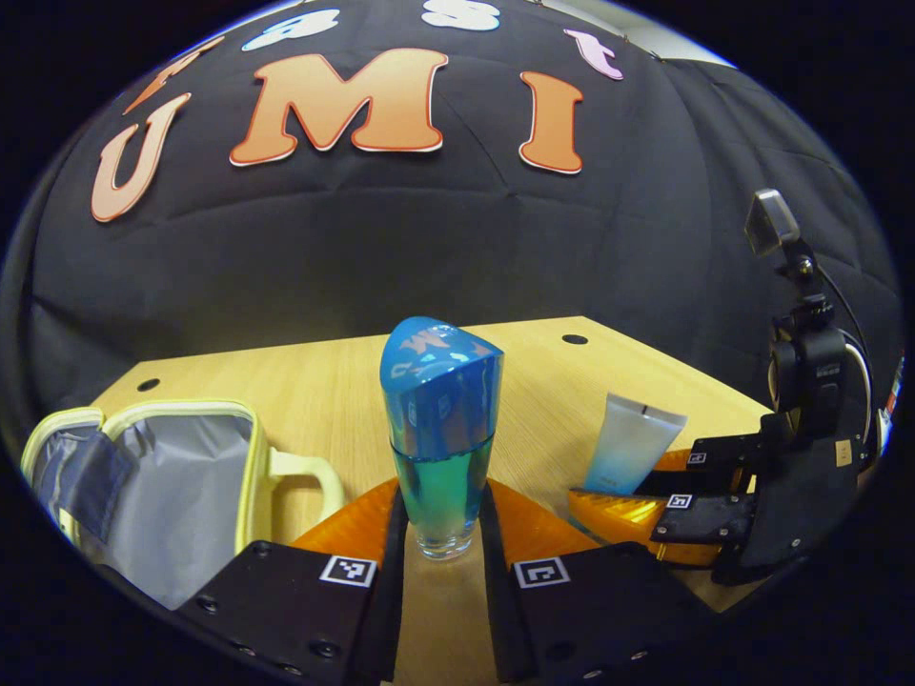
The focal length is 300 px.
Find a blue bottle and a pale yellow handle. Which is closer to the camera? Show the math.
Blue bottle: pixel (440, 365), depth ≈ 8.3 cm
Pale yellow handle: pixel (288, 465), depth ≈ 23.6 cm
Comparison: 8.3 < 23.6
Answer: blue bottle
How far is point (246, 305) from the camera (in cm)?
51.2
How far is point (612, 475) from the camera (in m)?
0.17
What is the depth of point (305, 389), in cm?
43.0
